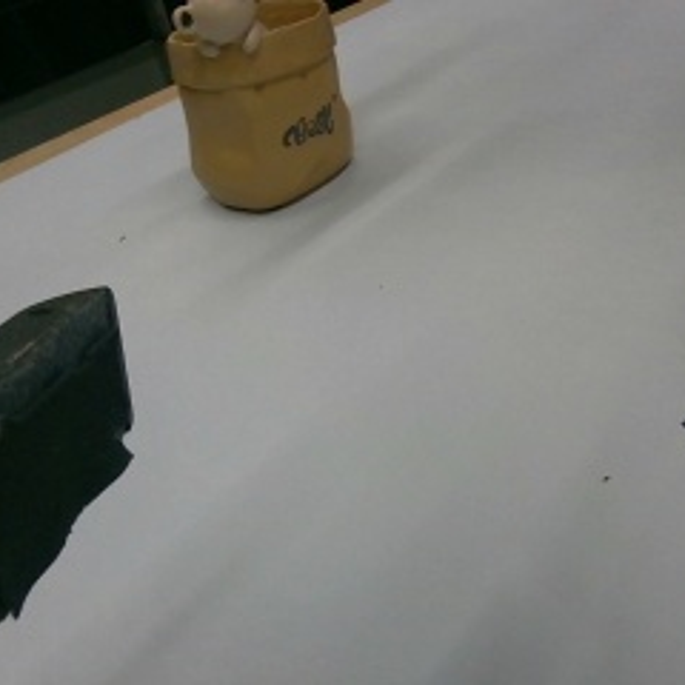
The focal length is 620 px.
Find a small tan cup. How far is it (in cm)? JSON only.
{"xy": [264, 107], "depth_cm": 27.4}
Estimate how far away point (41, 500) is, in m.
0.07
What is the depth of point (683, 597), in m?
0.14
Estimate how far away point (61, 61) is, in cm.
159.7
